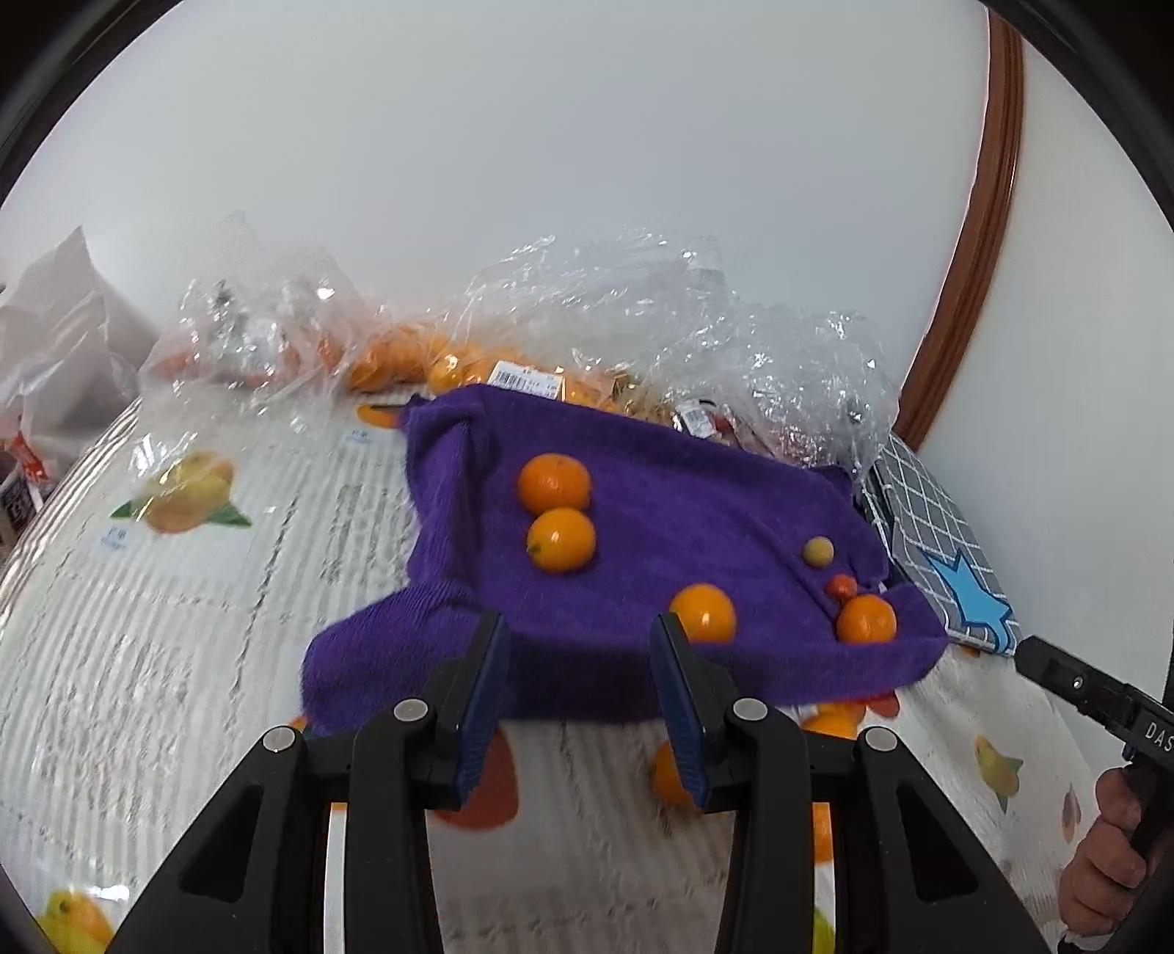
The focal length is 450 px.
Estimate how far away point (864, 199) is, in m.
0.406
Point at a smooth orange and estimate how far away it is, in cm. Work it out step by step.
Position in the image: (560, 541)
Opposite edges: (527, 540), (595, 540)
Size in pixels = 595 - 527 = 68 px
Real size ≈ 3.3 cm
Distance from the camera = focal length * real size / size in pixels = 450 * 3.3 / 68 = 21.8 cm
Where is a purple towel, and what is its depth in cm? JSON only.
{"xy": [682, 511], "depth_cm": 31.2}
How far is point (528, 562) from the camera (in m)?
0.221
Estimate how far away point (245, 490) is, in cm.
19.3
